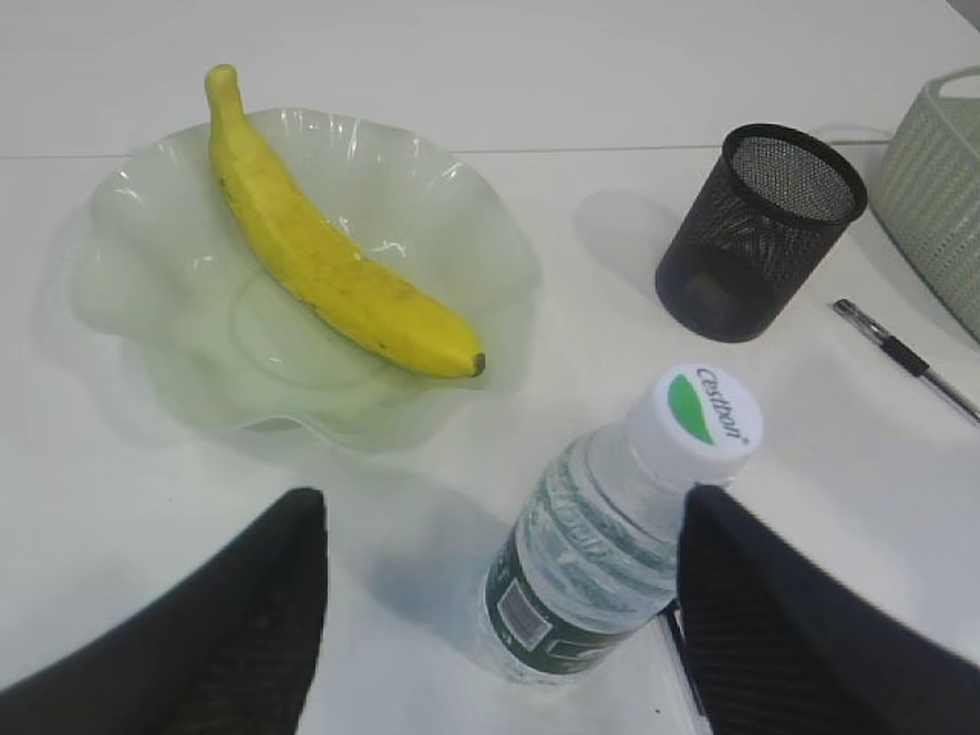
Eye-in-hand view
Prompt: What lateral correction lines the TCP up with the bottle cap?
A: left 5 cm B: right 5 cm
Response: B

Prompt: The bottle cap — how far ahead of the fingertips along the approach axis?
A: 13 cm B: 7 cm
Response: B

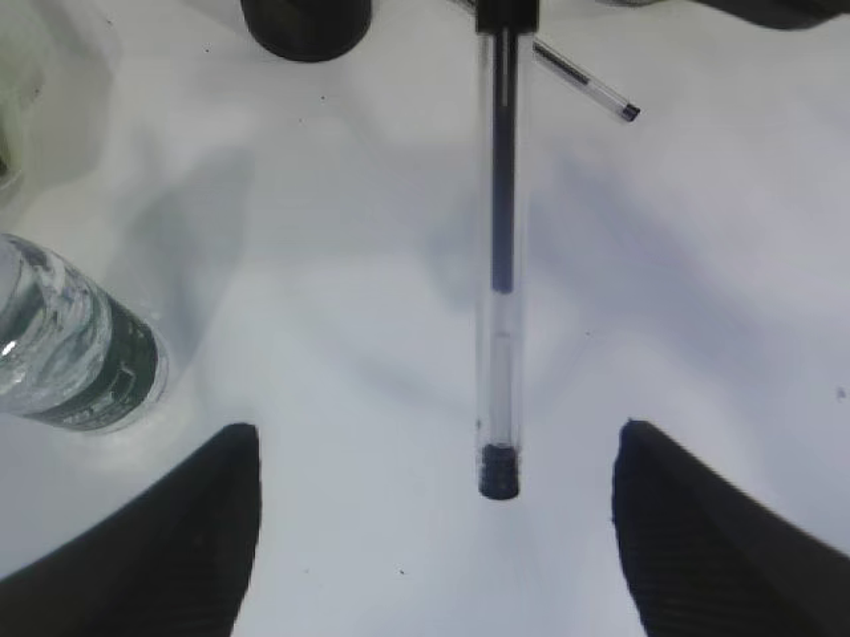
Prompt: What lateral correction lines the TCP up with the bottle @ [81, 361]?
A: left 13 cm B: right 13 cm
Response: A

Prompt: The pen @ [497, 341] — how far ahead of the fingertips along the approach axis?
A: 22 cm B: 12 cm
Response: A

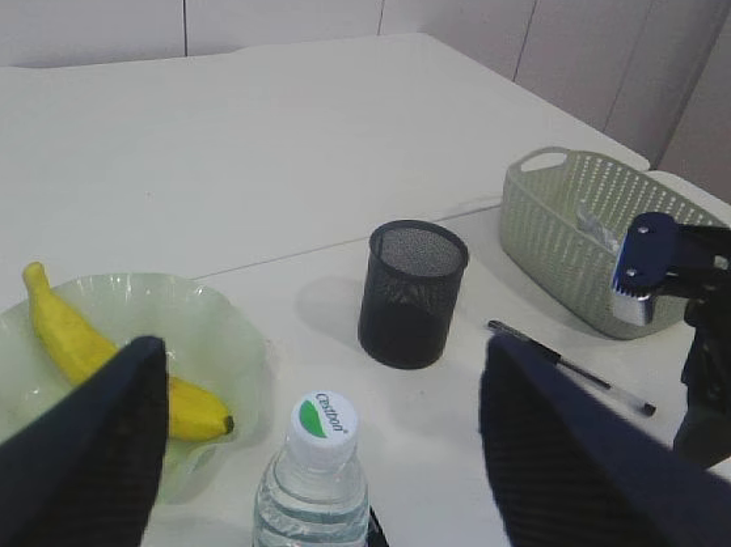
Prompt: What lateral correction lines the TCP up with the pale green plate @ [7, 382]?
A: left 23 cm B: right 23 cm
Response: A

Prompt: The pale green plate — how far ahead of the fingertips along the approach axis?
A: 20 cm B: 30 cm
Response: B

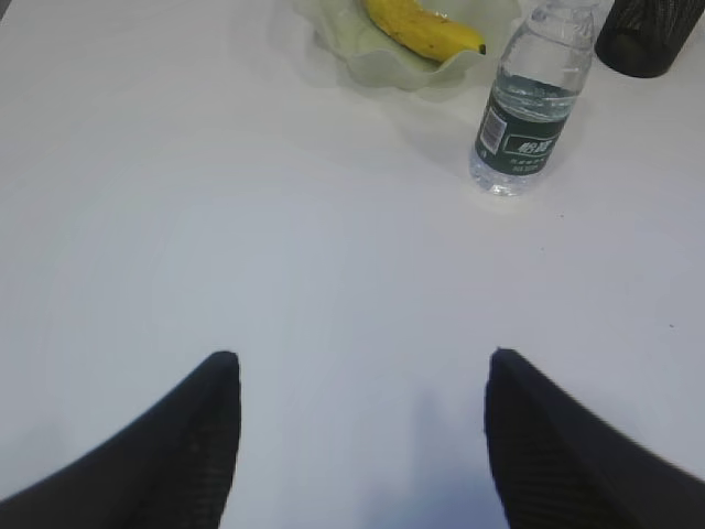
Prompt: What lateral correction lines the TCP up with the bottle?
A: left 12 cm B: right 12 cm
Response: B

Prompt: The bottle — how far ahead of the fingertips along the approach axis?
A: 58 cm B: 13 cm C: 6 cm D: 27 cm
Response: D

